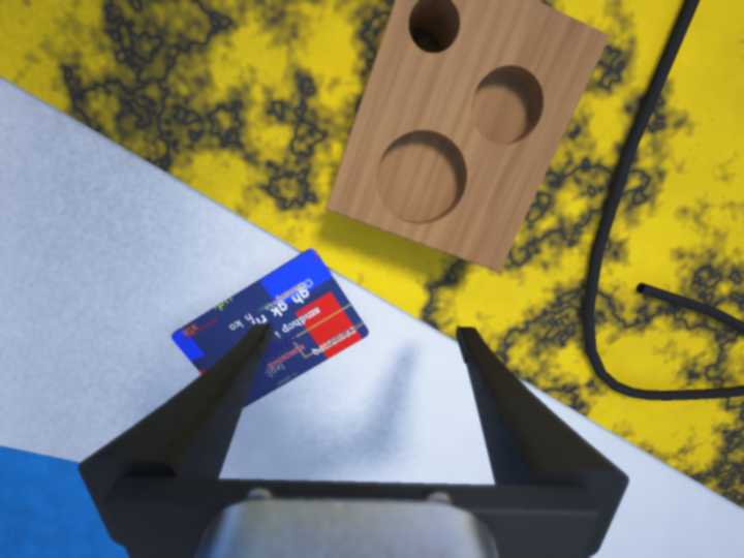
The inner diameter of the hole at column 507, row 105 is 3 centimetres.
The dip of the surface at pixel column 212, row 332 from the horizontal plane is 0 degrees.
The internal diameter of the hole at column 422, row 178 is 4 centimetres.
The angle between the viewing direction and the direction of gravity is 16 degrees.
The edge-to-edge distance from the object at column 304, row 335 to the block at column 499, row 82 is 2 centimetres.
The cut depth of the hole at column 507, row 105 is 1 centimetre.
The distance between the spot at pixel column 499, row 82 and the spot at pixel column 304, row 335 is 14 centimetres.
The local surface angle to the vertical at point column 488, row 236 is 90 degrees.
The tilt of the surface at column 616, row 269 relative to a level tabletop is 0 degrees.
